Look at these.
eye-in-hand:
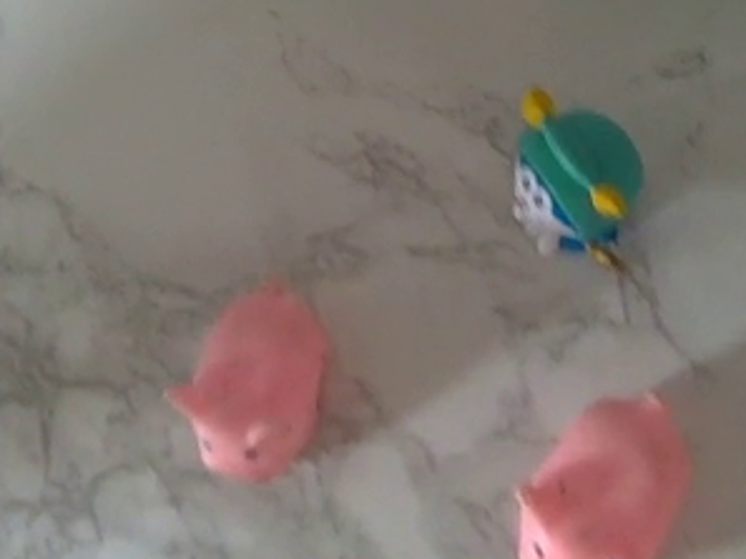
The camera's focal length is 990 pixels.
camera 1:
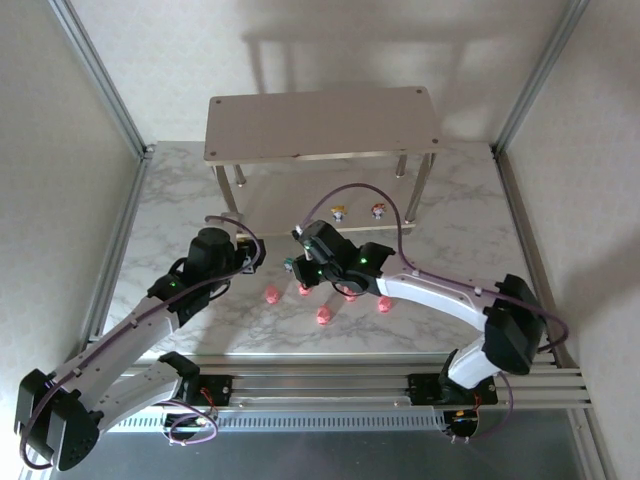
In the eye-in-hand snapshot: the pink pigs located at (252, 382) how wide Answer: 0.033 m wide.
